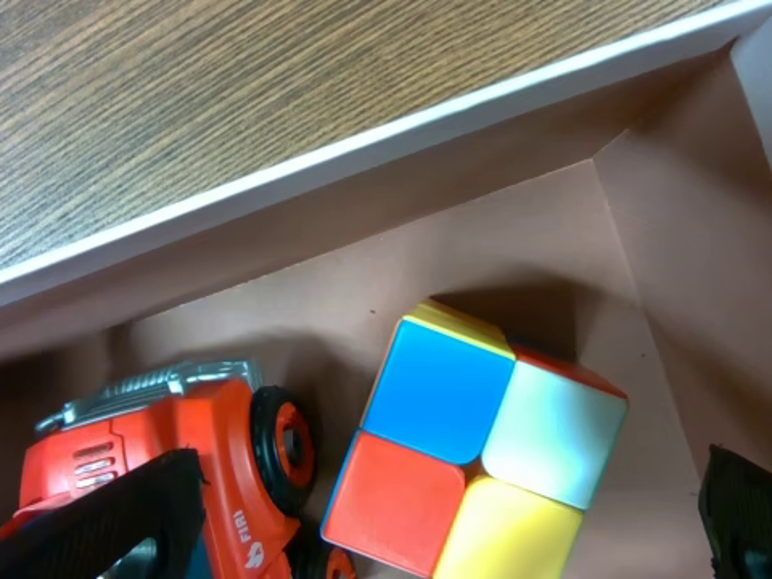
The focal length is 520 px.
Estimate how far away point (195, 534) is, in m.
0.094
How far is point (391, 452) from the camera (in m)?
0.106
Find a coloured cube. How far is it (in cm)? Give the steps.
Position in the image: (552, 441)
Edge pixels: (499, 410), (611, 449)
Span in the image = √((611 - 499)² + (449 - 410)²) = 119 px
Actual span ≈ 2.4 cm
Distance from the camera = focal length × actual span / span in the image = 520 × 2.4 / 119 = 10.5 cm
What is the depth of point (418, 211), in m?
0.136
